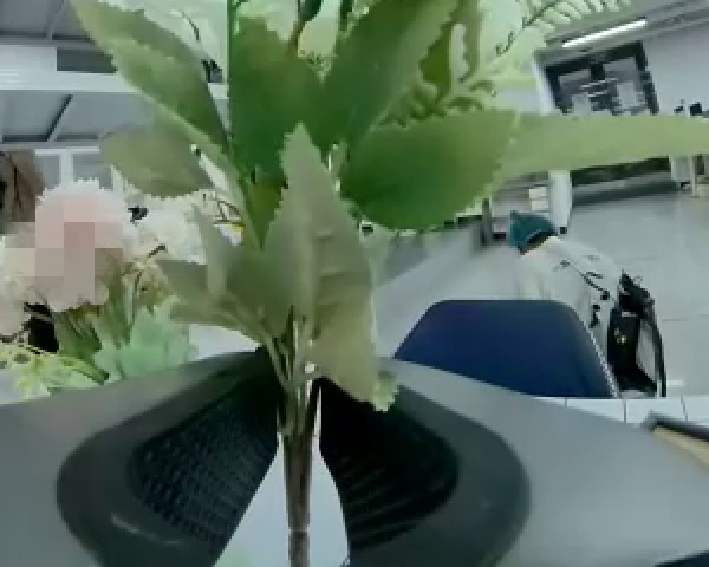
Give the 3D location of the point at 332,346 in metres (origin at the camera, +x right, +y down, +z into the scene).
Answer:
(-0.005, 0.015, 0.090)

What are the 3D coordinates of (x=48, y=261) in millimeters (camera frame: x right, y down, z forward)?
(-177, -2, 166)

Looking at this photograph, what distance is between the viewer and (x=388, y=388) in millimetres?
88

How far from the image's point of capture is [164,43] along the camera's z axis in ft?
0.23

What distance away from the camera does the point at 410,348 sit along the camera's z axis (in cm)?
69.5

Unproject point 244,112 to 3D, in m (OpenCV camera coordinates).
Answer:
(-0.028, -0.043, 0.079)

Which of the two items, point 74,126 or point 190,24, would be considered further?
point 74,126

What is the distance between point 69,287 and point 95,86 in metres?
0.78

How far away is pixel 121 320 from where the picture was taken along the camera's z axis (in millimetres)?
206

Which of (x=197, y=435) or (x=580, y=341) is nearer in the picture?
(x=197, y=435)

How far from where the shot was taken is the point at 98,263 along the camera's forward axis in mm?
185

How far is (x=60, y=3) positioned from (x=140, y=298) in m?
1.31

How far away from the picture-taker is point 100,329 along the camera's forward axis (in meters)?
0.20

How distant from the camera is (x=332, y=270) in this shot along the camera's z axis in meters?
0.08

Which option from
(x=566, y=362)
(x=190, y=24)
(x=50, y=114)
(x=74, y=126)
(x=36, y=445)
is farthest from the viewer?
(x=74, y=126)

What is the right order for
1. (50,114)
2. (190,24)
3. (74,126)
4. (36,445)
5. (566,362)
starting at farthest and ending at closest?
1. (74,126)
2. (50,114)
3. (566,362)
4. (190,24)
5. (36,445)

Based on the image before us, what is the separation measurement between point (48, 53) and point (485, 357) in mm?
1731

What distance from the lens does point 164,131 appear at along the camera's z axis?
0.08 meters

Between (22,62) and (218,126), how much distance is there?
159.4 centimetres

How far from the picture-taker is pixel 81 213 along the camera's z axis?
17.0 cm

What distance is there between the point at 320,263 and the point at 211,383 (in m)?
0.04

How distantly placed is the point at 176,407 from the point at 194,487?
0.87 inches
